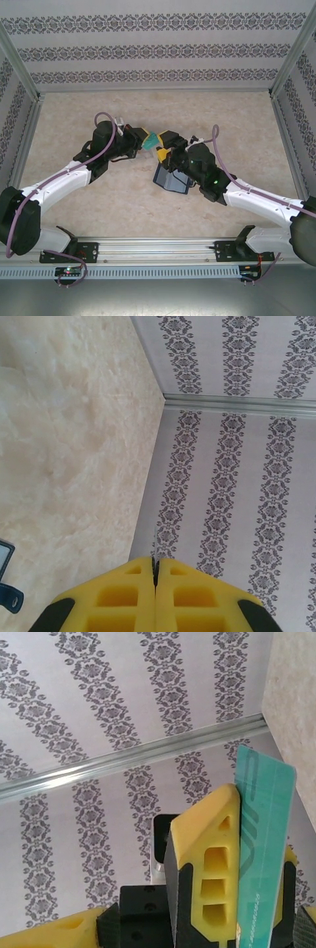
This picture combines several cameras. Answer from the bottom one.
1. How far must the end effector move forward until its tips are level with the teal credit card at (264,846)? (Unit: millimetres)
About 23 mm
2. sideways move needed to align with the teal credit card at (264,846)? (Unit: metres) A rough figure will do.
Right by 0.02 m
